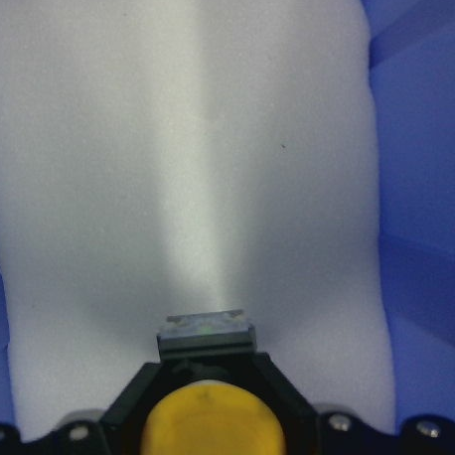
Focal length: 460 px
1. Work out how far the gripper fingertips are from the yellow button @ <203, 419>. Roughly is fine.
4 cm.
